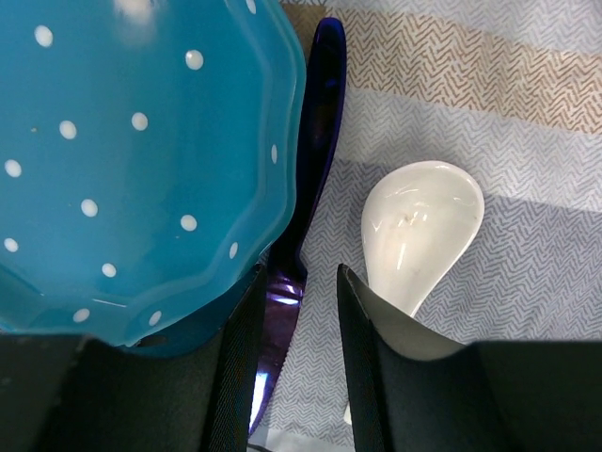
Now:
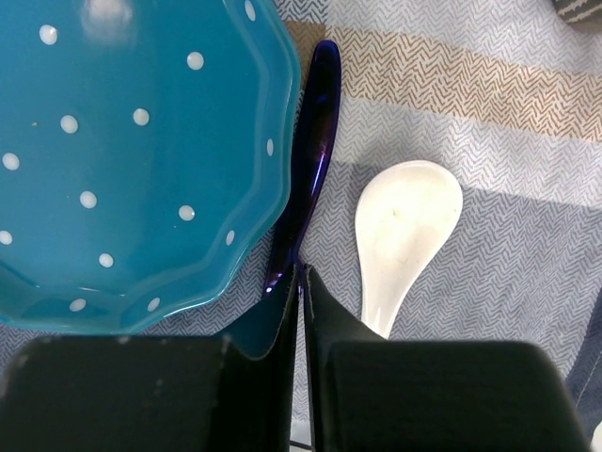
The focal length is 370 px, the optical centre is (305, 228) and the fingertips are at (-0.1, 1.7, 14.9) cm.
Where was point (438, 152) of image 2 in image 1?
[453, 151]
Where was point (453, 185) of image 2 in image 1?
[473, 189]
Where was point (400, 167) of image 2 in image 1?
[411, 167]
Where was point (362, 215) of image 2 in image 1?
[369, 219]
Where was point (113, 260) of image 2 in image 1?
[116, 270]
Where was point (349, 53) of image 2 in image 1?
[352, 38]
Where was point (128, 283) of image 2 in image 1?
[131, 295]
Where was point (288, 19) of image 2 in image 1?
[283, 2]
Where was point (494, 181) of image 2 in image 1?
[518, 186]
